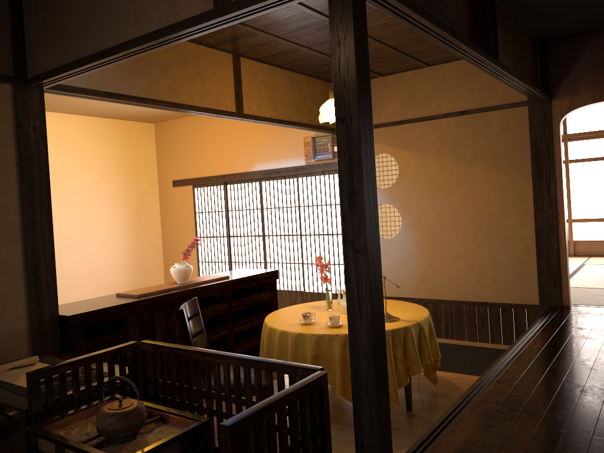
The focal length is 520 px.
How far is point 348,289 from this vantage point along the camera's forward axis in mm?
2001

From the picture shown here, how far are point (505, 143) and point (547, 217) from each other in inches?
33.7

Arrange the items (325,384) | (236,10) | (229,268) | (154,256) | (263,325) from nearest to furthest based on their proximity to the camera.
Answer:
(325,384) → (236,10) → (263,325) → (229,268) → (154,256)

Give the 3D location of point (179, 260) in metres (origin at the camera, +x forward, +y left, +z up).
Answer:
(8.32, 1.96, -0.78)

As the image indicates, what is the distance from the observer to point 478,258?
18.3 ft

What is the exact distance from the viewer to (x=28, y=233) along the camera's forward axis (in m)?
3.26

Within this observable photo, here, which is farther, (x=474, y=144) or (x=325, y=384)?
(x=474, y=144)

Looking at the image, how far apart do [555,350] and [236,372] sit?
254 cm

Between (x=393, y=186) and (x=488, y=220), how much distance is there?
3.76 feet

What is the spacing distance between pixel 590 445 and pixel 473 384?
86 cm

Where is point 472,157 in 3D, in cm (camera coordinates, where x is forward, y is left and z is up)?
(557, -181, 57)

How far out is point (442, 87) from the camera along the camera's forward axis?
5.73 m

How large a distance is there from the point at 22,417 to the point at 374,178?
1830 millimetres

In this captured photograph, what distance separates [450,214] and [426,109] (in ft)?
3.96

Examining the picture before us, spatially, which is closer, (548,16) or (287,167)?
(548,16)

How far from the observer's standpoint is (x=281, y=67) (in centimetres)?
548

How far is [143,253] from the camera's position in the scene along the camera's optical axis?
8.23 metres

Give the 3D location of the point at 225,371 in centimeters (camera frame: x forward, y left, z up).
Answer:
(235, 34, -72)

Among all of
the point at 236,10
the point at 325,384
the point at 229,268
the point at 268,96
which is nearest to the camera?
the point at 325,384

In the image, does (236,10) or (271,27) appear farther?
(271,27)

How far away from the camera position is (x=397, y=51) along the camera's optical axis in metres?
5.11

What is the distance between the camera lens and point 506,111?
5.35 meters

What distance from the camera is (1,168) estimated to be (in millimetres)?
3165
